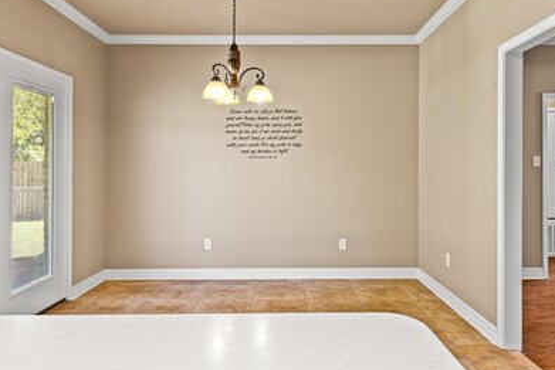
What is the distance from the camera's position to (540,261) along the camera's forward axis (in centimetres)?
515

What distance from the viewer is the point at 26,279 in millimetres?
3763

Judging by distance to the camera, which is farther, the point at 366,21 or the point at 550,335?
the point at 366,21

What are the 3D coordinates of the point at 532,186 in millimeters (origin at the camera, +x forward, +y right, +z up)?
(5140, 2956, -13)

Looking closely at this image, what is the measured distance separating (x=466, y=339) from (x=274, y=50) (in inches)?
135

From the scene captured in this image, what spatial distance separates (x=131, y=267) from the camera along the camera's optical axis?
5.17 meters

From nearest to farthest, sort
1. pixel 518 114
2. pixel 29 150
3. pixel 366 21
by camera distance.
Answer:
pixel 518 114, pixel 29 150, pixel 366 21

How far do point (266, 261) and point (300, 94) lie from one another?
1917 millimetres

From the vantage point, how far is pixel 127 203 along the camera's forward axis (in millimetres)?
5149

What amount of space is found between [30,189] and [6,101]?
0.78m

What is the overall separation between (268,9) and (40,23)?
1.95m

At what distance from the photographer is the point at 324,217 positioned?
5098mm

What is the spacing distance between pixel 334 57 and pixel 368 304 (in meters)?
2.67

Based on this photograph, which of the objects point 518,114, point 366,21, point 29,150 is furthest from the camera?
point 366,21

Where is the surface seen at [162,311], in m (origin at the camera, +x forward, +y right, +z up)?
(4.11, -1.02, -1.12)

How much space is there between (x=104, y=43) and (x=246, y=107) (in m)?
1.72

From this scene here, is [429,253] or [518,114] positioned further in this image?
[429,253]

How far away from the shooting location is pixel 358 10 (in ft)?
13.7

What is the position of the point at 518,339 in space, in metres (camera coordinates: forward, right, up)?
(3.12, 1.67, -1.07)

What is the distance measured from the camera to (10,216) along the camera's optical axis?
3.50 meters

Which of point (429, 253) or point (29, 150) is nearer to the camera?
point (29, 150)

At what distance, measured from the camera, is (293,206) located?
16.7 ft

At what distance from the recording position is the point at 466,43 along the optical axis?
146 inches
